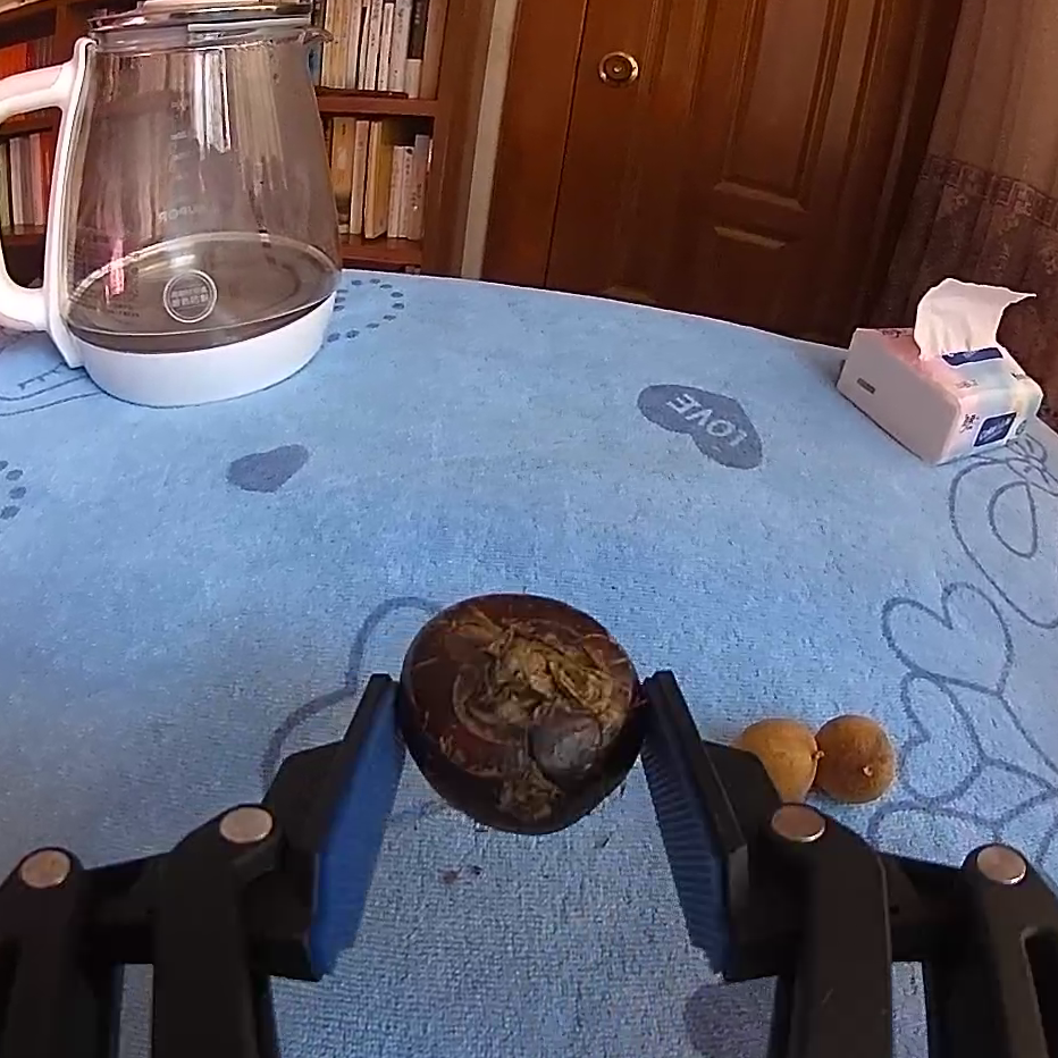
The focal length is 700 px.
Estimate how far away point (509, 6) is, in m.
1.045
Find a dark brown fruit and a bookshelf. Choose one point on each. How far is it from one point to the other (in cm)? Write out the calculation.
Dark brown fruit: at (519, 723), depth ≈ 10.4 cm
Bookshelf: at (59, 21), depth ≈ 86.5 cm
Offset in the image plane ≈ 132.2 cm
Depth offset = 86.5 - 10.4 = 76.1 cm
Straight-line distance = √(offset in the image plane² + depth offset²) = √(132.2² + 76.1²) = 152.5 cm
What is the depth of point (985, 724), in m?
0.207
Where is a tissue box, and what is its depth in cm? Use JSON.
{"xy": [948, 405], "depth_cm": 33.8}
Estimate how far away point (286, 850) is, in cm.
7.3
